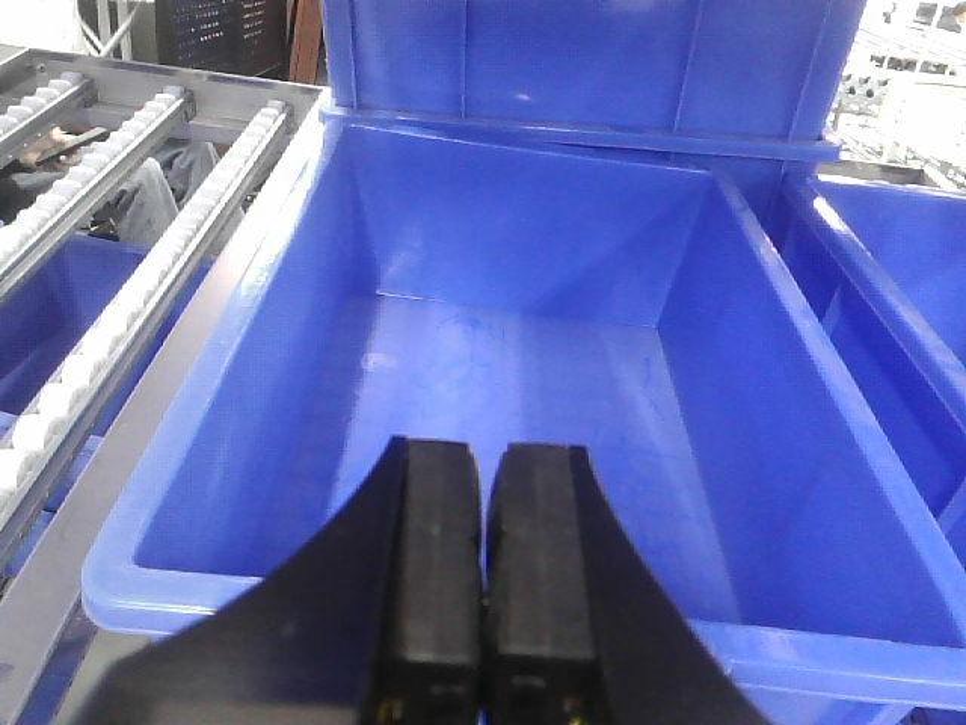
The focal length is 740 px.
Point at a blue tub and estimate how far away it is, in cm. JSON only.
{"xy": [485, 295], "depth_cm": 71.9}
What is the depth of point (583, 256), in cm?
68.9
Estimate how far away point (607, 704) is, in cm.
6.7
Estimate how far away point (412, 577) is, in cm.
8.7
